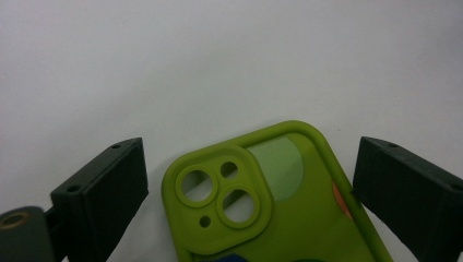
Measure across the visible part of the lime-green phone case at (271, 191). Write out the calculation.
Physical size ≈ 7.6 cm
Endpoints: (162, 191), (349, 191)
Apparent size = 349 − 162 = 187 px
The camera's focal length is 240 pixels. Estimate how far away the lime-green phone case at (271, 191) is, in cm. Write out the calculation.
Distance from the camera = focal length × physical size / apparent size = 240 × 7.6 / 187 = 9.8 cm
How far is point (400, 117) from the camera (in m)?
0.127
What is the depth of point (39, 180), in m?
0.102
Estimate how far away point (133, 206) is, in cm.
7.5
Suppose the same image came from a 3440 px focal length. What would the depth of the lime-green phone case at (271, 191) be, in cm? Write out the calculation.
Distance from the camera = focal length × physical size / apparent size = 3440 × 7.6 / 187 = 139.8 cm
